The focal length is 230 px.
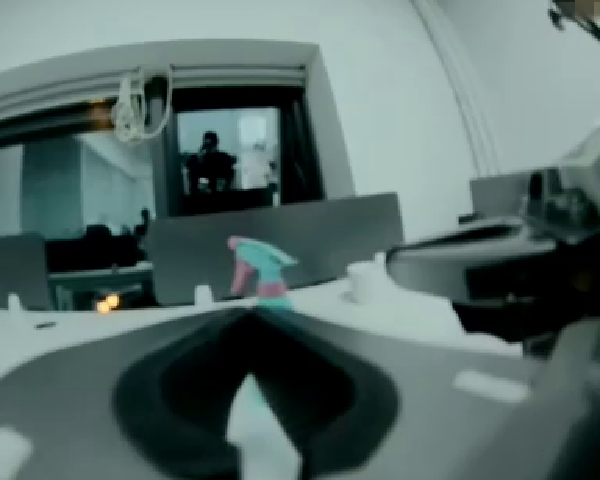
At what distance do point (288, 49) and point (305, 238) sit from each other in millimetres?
910

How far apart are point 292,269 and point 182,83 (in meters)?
0.966

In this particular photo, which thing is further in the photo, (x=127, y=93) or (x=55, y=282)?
(x=55, y=282)

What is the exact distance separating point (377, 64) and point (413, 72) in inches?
11.70

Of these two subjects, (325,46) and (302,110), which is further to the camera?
(302,110)

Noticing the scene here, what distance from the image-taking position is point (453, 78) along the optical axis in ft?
4.262

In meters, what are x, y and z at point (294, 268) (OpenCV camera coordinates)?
(-0.015, 0.081, 0.690)

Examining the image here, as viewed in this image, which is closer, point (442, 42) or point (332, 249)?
point (332, 249)

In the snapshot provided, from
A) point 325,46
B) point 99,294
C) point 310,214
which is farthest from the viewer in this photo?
point 99,294

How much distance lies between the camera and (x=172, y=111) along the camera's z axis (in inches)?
37.20

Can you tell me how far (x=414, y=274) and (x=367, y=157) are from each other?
94.7 cm

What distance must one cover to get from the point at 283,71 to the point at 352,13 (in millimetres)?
611

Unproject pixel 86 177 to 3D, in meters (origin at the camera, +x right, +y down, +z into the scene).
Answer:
(-1.211, -0.312, 0.965)

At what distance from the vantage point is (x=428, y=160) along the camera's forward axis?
45.25 inches

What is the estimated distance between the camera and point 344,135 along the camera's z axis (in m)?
0.936

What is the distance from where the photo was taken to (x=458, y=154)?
1279mm

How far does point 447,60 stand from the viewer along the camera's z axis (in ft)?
4.187

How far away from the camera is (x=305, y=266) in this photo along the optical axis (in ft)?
2.303

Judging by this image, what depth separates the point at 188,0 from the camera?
2.118 feet

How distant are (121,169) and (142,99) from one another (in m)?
0.461

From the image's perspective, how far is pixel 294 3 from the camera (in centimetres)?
85.5

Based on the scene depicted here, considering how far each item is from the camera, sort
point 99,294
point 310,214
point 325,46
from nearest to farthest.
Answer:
1. point 310,214
2. point 325,46
3. point 99,294

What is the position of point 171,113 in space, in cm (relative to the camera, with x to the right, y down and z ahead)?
(-61.4, -60.7, 91.0)
